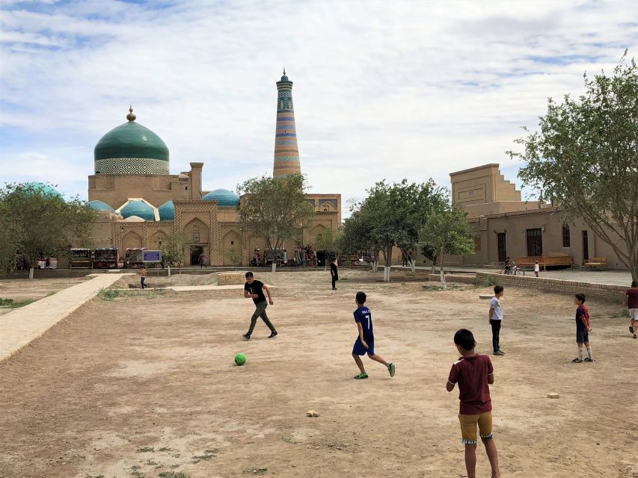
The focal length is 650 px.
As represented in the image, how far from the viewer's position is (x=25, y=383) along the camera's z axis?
8.56 meters

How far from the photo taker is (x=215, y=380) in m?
8.60

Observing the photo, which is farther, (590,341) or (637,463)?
(590,341)

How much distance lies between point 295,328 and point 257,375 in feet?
17.2

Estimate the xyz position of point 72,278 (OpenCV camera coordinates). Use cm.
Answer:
(-1533, 245, 4041)

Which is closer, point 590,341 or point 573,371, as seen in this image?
point 573,371

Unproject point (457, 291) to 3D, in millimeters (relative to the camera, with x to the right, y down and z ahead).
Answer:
(5045, 1923, 23656)

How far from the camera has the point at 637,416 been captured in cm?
648

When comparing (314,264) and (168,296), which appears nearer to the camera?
(168,296)

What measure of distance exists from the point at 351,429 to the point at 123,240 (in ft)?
160

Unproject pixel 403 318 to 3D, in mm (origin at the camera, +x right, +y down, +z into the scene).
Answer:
(2054, 1936, 15766)

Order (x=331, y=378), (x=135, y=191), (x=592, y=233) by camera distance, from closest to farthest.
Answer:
(x=331, y=378), (x=592, y=233), (x=135, y=191)

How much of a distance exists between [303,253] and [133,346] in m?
38.6

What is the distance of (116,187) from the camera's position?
208 feet

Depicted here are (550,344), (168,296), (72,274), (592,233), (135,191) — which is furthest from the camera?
(135,191)

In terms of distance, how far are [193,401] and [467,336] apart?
3942mm

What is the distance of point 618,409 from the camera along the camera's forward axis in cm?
675

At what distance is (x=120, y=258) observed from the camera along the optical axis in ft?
160

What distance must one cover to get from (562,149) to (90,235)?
36.4 metres

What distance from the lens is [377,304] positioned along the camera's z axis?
65.2ft

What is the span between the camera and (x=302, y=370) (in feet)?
30.2

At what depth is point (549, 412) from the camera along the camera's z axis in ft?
21.8

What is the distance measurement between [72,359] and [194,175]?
56.7 m
